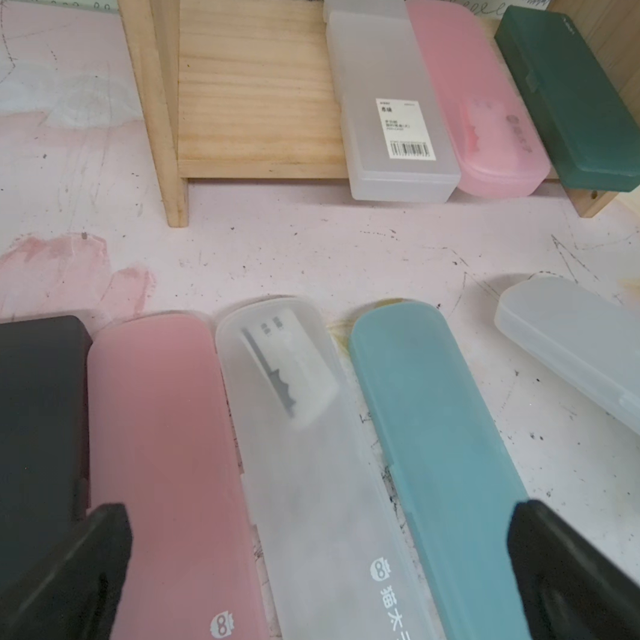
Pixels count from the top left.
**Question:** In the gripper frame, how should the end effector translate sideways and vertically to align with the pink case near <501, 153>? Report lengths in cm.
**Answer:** Right 13.2 cm, up 4.2 cm.

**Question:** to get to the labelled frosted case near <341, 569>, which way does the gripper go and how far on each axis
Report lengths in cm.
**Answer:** Right 1.2 cm, down 13.2 cm, forward 6.9 cm.

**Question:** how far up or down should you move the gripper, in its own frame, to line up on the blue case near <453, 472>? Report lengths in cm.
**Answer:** Down 11.8 cm.

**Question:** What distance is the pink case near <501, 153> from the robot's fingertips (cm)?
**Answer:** 27.9 cm.

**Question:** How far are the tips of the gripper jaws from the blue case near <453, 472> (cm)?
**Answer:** 18.5 cm.

